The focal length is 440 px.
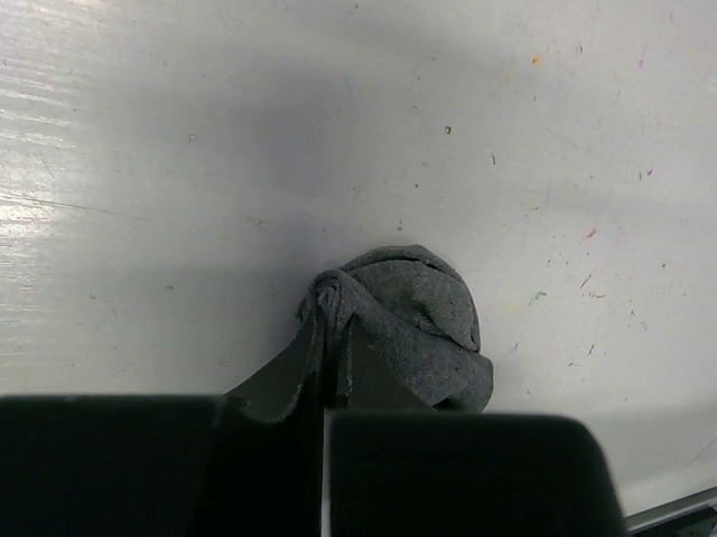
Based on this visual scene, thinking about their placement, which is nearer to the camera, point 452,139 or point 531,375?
point 452,139

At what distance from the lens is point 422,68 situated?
0.15 metres

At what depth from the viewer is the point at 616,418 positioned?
0.985 ft

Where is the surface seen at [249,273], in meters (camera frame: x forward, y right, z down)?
(0.151, -0.037, 0.001)

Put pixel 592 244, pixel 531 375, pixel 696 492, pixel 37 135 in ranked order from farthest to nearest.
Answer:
pixel 696 492
pixel 531 375
pixel 592 244
pixel 37 135

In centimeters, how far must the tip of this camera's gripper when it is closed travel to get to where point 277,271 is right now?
2.9

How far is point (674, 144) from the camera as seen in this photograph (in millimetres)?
211

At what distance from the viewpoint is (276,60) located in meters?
0.13

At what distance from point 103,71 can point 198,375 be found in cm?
10.1

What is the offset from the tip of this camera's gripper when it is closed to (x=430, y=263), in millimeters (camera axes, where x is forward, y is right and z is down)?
(27, 36, -21)

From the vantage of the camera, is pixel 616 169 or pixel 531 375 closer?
pixel 616 169

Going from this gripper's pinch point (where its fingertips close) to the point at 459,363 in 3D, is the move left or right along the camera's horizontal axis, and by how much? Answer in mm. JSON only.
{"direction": "right", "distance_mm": 49}

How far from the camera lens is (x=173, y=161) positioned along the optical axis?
127mm

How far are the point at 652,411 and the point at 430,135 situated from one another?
0.951ft

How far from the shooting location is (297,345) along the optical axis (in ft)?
0.37

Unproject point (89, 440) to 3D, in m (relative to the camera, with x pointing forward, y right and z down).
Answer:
(0.031, -0.019, 0.012)

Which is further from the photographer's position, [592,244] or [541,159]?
[592,244]

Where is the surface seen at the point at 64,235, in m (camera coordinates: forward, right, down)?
(0.124, -0.083, -0.010)

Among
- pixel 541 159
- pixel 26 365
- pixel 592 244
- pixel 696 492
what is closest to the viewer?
pixel 26 365

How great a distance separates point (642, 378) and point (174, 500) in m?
0.34

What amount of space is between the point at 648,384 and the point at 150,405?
13.72 inches

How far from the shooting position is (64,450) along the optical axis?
31 millimetres

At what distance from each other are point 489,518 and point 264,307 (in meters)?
0.14

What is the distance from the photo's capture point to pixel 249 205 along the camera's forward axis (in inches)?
5.57

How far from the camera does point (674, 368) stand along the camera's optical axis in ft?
1.00

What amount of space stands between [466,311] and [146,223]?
0.13 metres

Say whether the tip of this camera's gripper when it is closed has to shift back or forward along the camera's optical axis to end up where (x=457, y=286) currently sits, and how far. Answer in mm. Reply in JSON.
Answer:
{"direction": "forward", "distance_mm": 33}
